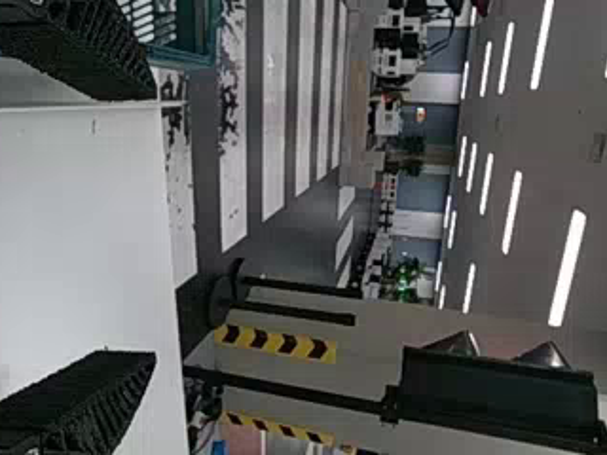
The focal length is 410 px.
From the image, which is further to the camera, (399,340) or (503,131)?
(503,131)

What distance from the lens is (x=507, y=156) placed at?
22.159ft

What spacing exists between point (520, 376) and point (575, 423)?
0.239m

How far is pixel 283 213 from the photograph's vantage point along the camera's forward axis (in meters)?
3.885

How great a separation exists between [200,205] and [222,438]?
172.1cm

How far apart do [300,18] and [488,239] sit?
5505 millimetres

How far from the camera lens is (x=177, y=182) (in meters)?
2.049

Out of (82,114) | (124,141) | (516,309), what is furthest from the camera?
(516,309)

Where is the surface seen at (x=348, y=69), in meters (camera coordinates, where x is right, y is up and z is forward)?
(0.698, 2.472, 6.369)

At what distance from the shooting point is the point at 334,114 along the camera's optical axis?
224.27 inches

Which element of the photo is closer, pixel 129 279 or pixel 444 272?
pixel 129 279

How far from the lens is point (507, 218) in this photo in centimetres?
629.3

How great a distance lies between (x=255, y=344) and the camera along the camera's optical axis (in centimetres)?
257.4

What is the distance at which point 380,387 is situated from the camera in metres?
2.471

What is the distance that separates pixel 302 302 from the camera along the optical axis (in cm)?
322.8

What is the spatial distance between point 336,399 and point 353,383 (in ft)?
3.023

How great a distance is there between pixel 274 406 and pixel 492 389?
5.099 feet

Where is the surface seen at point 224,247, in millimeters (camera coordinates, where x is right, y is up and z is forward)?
(-508, -129, 2687)

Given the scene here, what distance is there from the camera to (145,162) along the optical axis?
1.936 feet

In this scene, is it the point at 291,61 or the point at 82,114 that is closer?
the point at 82,114

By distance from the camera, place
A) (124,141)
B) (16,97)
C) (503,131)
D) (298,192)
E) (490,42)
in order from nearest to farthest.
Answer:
(16,97)
(124,141)
(298,192)
(503,131)
(490,42)

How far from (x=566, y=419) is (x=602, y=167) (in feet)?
8.948

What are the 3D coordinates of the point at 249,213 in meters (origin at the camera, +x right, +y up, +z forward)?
(-0.394, 0.105, 3.035)
